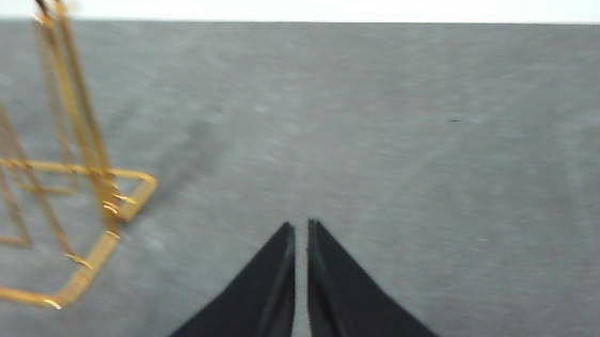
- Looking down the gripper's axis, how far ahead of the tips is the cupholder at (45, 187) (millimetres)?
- 237 mm
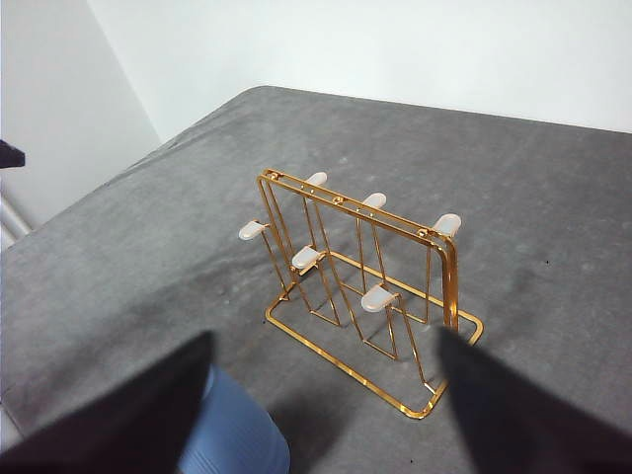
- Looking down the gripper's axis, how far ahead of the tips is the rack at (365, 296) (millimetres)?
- 200 mm
